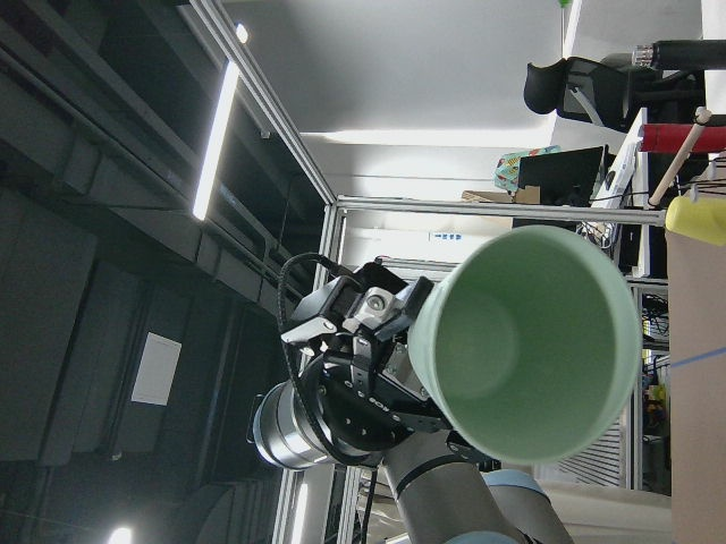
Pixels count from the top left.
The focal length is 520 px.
Prompt: From the camera's viewpoint, is the spot at column 589, row 489 closer in than the spot at column 397, row 209?
Response: No.

Prompt: Does the spot at column 718, row 213 sit beyond the 62cm mark from the camera?
Response: Yes.

Prompt: Give the depth of the spot at column 672, row 67 relative to the camera.
Response: Approximately 132.0cm.

Prompt: Depth to the spot at column 716, row 314, please.
Response: The depth is 104.7cm.

Prompt: distance from camera to the spot at column 355, row 323?
Response: Looks like 26.1cm.

Prompt: How far is the spot at column 472, row 385 from me, looking through this camera?
Response: Roughly 24.7cm from the viewpoint.

